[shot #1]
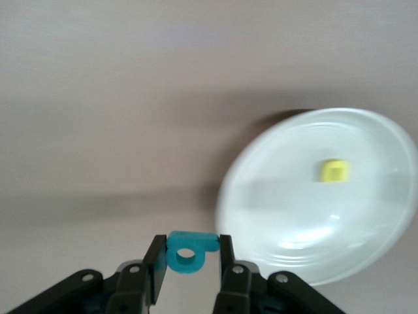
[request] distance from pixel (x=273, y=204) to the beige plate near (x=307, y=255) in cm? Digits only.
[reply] 8.2
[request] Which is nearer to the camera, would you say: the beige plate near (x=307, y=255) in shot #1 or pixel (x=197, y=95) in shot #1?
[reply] pixel (x=197, y=95) in shot #1
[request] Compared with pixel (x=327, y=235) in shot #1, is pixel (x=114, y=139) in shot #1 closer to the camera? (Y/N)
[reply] Y
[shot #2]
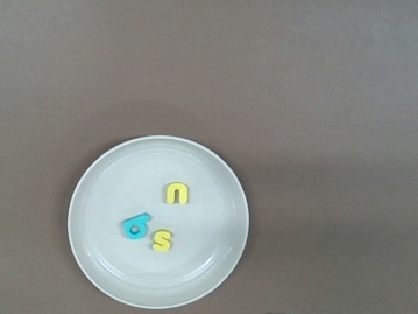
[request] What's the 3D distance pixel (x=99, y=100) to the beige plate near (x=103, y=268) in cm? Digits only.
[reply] 18.8
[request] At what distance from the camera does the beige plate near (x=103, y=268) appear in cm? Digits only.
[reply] 50.1
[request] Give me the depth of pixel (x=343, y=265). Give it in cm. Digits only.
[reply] 55.7
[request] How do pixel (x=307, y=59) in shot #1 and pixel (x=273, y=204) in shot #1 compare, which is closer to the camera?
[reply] pixel (x=307, y=59) in shot #1
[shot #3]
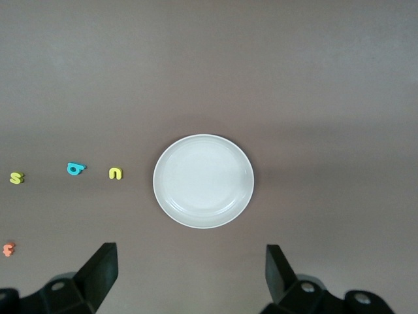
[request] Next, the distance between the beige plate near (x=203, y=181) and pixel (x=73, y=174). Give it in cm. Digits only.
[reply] 26.0
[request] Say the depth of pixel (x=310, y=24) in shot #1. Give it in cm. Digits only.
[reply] 20.9
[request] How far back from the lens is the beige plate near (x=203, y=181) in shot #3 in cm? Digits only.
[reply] 51.6
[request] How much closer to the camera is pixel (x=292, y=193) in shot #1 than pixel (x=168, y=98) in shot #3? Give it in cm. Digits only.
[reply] 21.3
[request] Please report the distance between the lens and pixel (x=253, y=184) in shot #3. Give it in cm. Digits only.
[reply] 49.9
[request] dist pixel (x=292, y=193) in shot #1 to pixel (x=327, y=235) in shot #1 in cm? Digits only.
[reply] 7.4
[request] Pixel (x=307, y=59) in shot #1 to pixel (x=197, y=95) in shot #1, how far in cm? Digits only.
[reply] 10.2
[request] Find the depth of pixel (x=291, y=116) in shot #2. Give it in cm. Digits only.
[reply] 51.4
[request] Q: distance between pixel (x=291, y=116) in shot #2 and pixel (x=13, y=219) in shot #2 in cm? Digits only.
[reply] 33.3
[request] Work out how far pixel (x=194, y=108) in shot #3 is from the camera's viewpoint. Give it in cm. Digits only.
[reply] 47.9
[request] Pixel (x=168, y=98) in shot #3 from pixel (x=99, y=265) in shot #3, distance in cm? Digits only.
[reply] 38.7
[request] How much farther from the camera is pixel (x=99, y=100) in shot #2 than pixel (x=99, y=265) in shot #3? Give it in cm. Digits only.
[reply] 35.4
